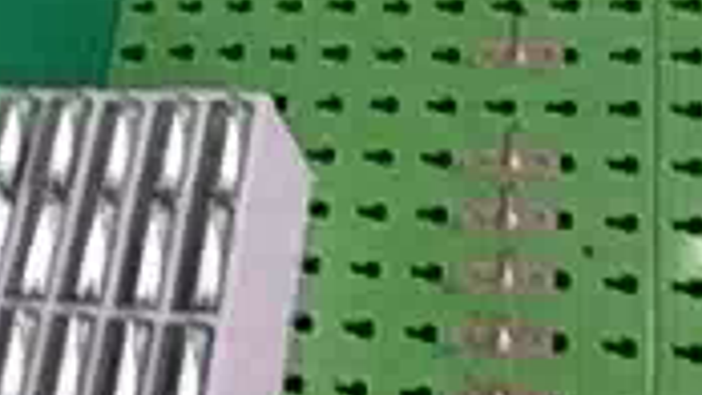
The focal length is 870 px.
<question>Estimate depth: the spot at (570, 135). Reply in plain English.</question>
<answer>Looks like 72.8 centimetres.</answer>
<question>Where along the depth axis is the spot at (643, 54), counting from the camera? Reply in plain English.</question>
<answer>Around 74.3 centimetres.</answer>
<question>Which is farther from the spot the photo was taken from, the spot at (223, 82) or the spot at (494, 272)? Reply in plain English.</question>
<answer>The spot at (223, 82) is farther.</answer>
<question>What is the Euclidean distance between the spot at (223, 82) and the spot at (417, 195)? Reply in plain English.</question>
<answer>Around 21.5 centimetres.</answer>
<question>need distance the spot at (566, 82) to the spot at (687, 276)
Reply in plain English.</question>
<answer>I get 18.9 centimetres.</answer>
<question>Along the viewing direction, how far away is the spot at (687, 276)? Reply in plain English.</question>
<answer>Roughly 66.9 centimetres from the viewpoint.</answer>
